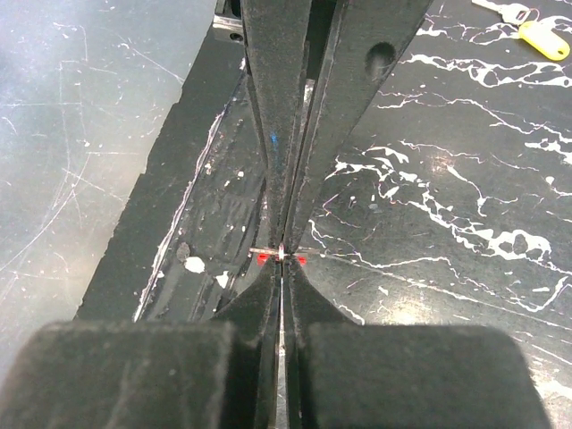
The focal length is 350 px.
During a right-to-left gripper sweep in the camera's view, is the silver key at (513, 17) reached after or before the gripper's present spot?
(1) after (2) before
2
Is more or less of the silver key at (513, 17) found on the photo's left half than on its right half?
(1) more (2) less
2
